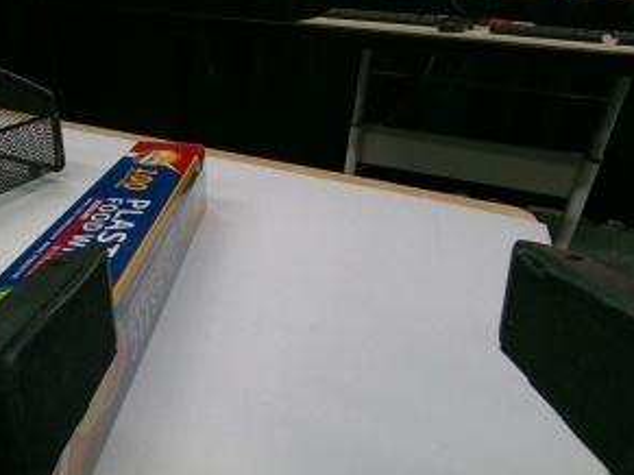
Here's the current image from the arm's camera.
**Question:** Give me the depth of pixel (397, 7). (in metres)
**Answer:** around 1.655 metres

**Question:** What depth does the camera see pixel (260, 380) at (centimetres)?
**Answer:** around 23.0 centimetres

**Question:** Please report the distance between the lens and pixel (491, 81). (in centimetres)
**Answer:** around 175.7 centimetres

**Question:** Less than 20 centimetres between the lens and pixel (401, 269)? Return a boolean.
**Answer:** false

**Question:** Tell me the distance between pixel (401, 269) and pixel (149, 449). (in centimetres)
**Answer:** around 20.9 centimetres

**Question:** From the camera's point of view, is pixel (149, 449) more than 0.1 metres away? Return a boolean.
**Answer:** true

